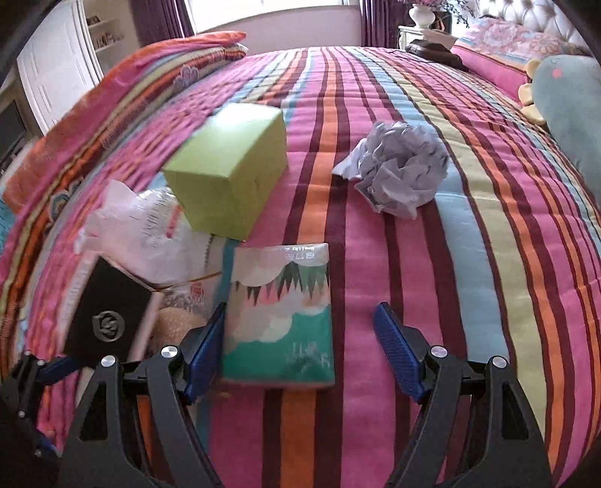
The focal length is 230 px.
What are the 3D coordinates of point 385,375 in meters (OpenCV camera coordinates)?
(0.039, 0.062, 0.096)

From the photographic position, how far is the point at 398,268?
125mm

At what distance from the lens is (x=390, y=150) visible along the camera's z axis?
0.411 ft

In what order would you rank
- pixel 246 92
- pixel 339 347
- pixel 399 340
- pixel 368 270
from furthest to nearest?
pixel 246 92 > pixel 368 270 > pixel 339 347 > pixel 399 340

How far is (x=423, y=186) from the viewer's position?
0.123 m

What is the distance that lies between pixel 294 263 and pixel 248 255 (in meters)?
0.026

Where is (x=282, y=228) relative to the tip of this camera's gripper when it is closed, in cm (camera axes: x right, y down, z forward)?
(-1.6, -5.0, 2.5)

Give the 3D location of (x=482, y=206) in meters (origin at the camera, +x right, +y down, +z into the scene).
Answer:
(0.139, -0.032, 0.141)

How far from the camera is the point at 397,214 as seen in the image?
0.131m

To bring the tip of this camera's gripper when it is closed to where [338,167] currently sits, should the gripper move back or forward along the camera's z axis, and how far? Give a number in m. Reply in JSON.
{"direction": "forward", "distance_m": 0.039}

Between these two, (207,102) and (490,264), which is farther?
(207,102)

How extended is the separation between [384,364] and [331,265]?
63 mm

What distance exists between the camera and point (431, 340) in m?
0.099

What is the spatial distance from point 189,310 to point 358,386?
9.4 centimetres

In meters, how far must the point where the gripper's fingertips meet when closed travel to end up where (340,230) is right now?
0.055

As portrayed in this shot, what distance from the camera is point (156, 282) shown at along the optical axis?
0.367 feet

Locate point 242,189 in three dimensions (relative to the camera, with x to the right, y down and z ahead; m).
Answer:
(-0.035, -0.033, 0.124)

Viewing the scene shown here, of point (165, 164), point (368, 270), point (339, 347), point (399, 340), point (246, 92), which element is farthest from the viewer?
point (246, 92)

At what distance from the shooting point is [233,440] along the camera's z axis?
85 mm

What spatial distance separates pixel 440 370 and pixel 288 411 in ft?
0.243

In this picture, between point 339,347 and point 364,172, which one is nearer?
point 339,347

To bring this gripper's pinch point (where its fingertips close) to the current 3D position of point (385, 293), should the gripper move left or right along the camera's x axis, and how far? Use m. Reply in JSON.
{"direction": "right", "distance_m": 0.043}

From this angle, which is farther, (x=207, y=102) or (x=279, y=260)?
(x=207, y=102)

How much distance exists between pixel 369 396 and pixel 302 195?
5.44 inches

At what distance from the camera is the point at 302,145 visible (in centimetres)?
20.3

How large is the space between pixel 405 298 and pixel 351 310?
0.097 ft

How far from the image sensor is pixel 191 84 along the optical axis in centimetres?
55.8
